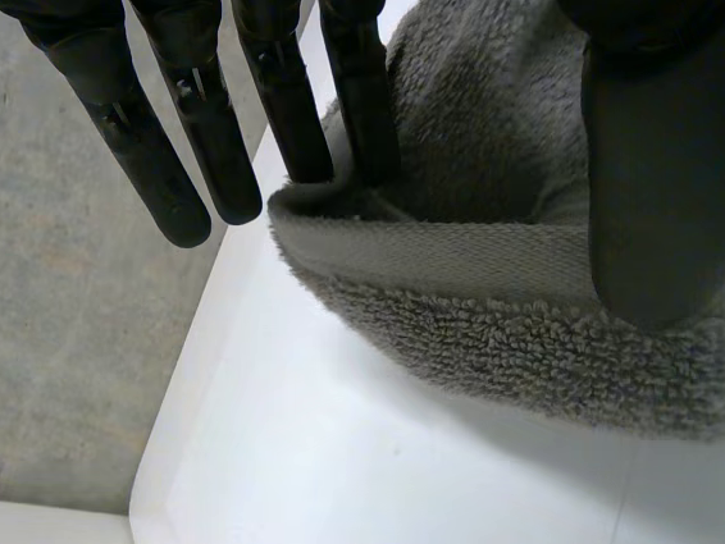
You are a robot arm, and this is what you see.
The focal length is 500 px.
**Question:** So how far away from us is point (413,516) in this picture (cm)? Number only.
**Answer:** 19.3

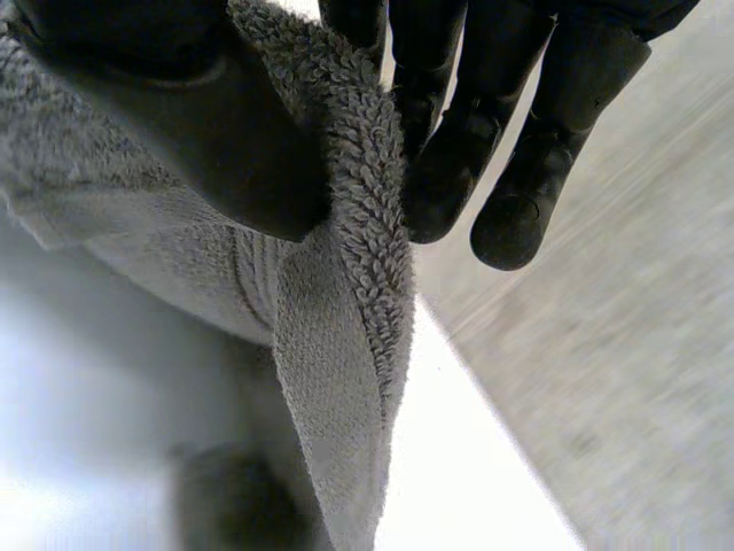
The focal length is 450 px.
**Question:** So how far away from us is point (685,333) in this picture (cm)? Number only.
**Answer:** 48.3

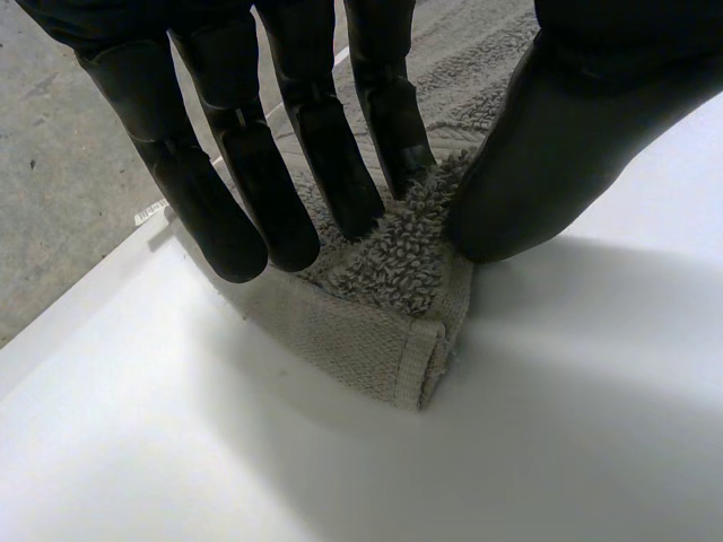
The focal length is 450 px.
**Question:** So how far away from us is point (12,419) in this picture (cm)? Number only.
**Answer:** 21.8

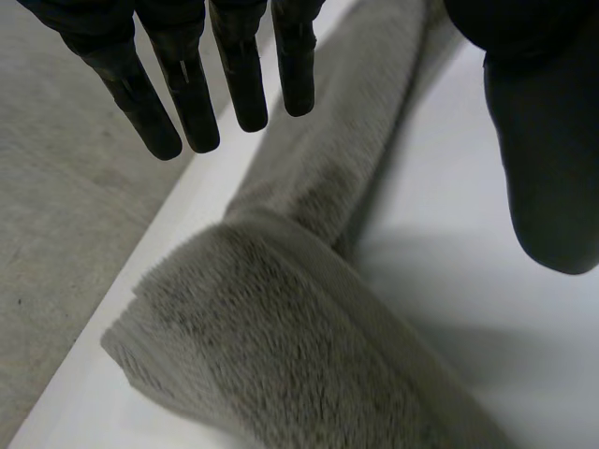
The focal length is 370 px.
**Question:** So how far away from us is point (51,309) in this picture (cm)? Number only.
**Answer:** 57.3

